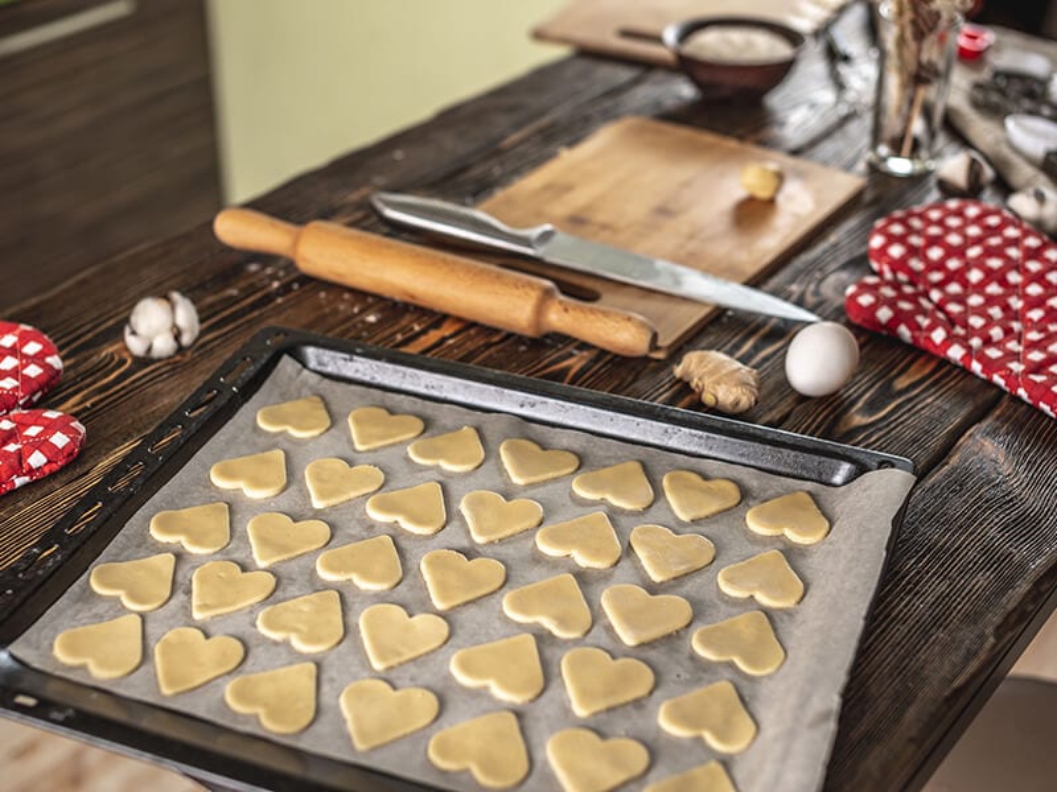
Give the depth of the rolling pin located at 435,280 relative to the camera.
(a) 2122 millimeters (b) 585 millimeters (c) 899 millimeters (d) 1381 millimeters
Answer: (d)
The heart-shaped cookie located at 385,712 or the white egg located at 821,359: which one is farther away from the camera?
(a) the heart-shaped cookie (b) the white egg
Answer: (b)
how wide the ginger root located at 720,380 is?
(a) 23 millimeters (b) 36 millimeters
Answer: (b)
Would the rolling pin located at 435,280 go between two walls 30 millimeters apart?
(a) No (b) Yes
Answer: (a)
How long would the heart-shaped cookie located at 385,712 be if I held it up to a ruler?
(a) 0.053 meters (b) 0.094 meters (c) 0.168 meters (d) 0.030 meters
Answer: (a)
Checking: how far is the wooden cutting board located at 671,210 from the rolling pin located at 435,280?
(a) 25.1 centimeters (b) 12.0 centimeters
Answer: (a)
